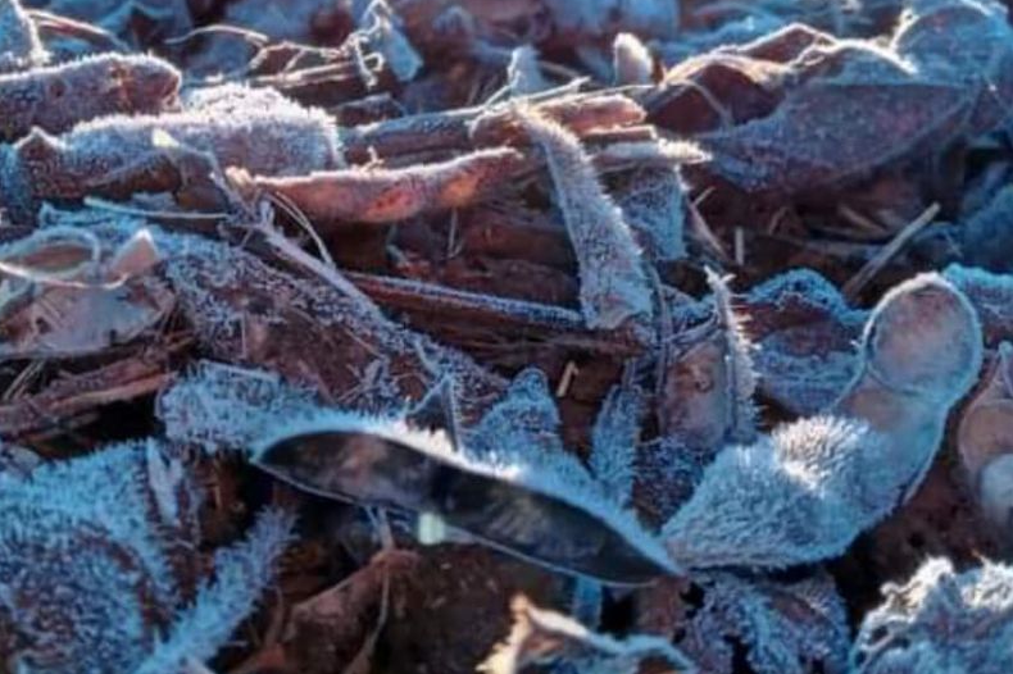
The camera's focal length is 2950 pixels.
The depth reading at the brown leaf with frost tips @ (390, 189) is four hundred thirty millimetres.
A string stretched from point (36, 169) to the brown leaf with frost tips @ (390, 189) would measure fifty-three millimetres.
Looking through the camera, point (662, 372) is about four hundred nine millimetres away.
